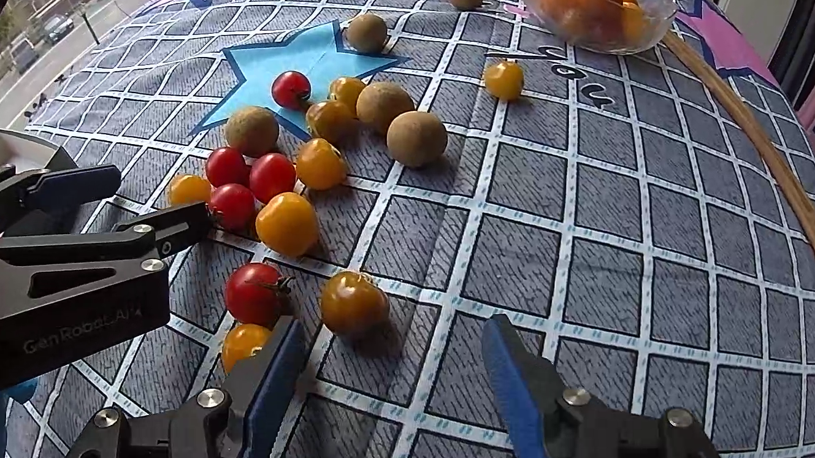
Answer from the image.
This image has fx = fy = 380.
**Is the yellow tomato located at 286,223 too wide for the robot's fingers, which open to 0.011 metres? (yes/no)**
yes

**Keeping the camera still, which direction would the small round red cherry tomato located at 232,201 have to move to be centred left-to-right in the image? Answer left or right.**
right

